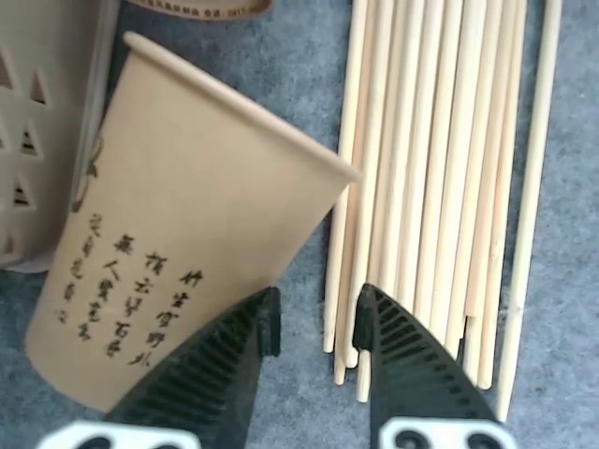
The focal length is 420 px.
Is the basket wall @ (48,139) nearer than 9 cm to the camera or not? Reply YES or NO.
NO
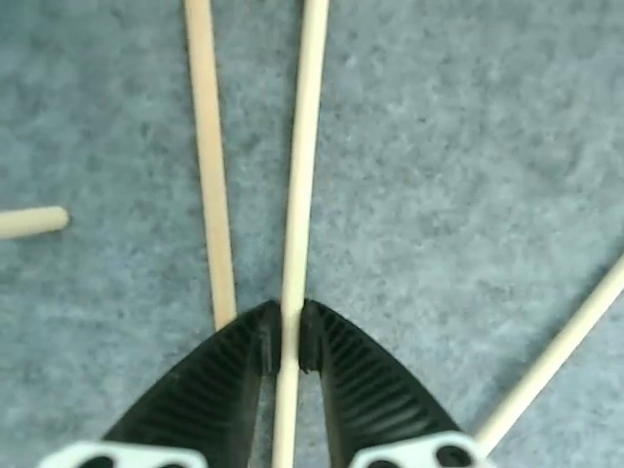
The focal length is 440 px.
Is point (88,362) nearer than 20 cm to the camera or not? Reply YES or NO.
YES
